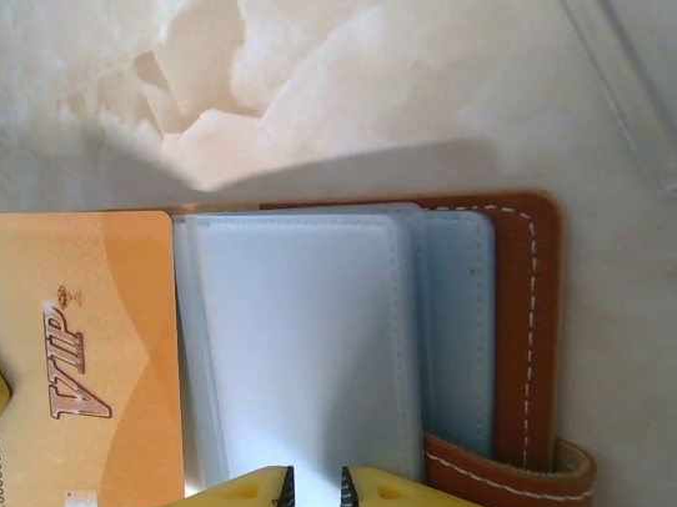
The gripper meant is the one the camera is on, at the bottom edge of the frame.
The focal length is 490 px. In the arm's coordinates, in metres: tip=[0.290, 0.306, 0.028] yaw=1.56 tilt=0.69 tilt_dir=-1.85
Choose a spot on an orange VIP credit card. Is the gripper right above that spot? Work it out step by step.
Orange VIP credit card: pixel (69, 376)
Where the gripper would land: (333, 480)
Error right in the picture ≈ -0.069 m
Error up in the picture ≈ 0.009 m
Picture right, in the arm's axes = (cos(yaw), sin(yaw)) = (cos(1.56), sin(1.56)) = (0.011, 1.000)
Picture up, in the arm's axes = (-sin(yaw), cos(yaw)) = (-1.000, 0.011)
Move = error right × picture right + error up × picture up = -0.069 × (0.011, 1.000) + 0.009 × (-1.000, 0.011) = (-0.010, -0.069) m
Target = tip + move = (0.290, 0.306) + (-0.010, -0.069) = (0.280, 0.237) m
Length of the move = √((-0.010)² + (-0.069)²) = 0.070 m
Lined up (within 0.02 m)? 0.070 ≥ 0.02, so no
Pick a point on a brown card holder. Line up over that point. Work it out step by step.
Brown card holder: pixel (523, 325)
Where the gripper would land: (333, 480)
Error right in the picture ≈ 0.029 m
Error up in the picture ≈ 0.034 m
Picture right, in the arm's axes = (cos(yaw), sin(yaw)) = (cos(1.56), sin(1.56)) = (0.011, 1.000)
Picture up, in the arm's axes = (-sin(yaw), cos(yaw)) = (-1.000, 0.011)
Move = error right × picture right + error up × picture up = 0.029 × (0.011, 1.000) + 0.034 × (-1.000, 0.011) = (-0.034, 0.029) m
Target = tip + move = (0.290, 0.306) + (-0.034, 0.029) = (0.256, 0.335) m
Length of the move = √((-0.034)² + 0.029²) = 0.045 m
Lined up to begin with (within 0.02 m)? 0.045 ≥ 0.02, so no
